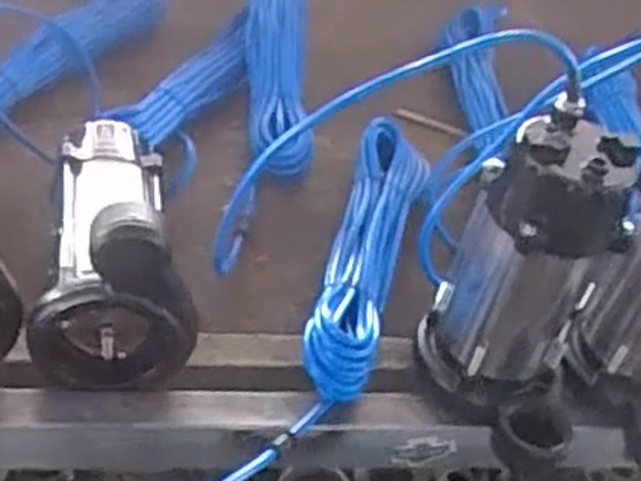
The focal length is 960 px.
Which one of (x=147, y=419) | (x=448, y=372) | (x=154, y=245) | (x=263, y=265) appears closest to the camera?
(x=154, y=245)

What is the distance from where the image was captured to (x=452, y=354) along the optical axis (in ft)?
2.601

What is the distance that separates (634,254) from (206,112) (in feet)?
1.904

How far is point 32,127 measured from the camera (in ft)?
3.041

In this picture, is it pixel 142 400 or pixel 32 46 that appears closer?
pixel 142 400

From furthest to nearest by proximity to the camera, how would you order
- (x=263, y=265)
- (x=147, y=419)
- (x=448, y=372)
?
(x=263, y=265), (x=448, y=372), (x=147, y=419)

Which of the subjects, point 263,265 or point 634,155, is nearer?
point 634,155

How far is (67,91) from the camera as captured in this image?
3.099 ft

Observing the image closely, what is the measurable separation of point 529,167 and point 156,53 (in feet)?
2.290

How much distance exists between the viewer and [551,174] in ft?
2.163

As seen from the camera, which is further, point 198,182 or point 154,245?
point 198,182

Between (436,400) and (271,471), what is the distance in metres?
0.150

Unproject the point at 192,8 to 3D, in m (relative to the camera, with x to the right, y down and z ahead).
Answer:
(-0.161, -0.291, 1.216)

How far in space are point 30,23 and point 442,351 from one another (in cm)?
53.5

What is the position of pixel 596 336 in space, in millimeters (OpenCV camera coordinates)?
(222, 78, 794)

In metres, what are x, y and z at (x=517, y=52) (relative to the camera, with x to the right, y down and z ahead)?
(0.217, -0.208, 1.095)

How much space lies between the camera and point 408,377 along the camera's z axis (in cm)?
79.9

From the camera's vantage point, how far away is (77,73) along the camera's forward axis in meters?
0.978

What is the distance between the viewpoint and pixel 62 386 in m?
0.726

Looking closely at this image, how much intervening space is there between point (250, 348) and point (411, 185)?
0.249m

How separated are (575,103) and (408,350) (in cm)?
24.6

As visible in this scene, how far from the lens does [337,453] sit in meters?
0.755

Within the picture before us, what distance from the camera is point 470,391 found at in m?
0.758
